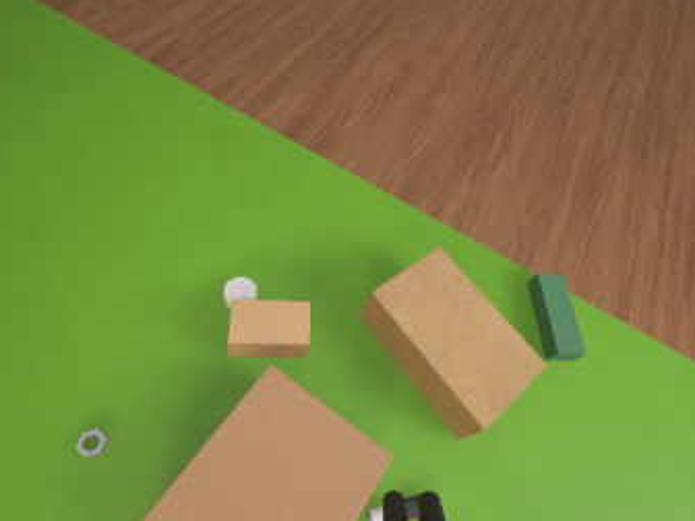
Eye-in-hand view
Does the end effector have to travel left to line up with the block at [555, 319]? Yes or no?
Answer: No.
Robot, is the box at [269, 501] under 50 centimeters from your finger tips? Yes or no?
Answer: Yes.
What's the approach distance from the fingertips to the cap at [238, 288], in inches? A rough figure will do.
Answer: Roughly 10 inches.
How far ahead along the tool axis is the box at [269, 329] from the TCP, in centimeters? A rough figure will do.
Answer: Roughly 23 centimeters.
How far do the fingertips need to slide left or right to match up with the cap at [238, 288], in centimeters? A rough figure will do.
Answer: Left by 13 centimeters.
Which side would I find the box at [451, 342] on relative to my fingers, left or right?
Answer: Right.
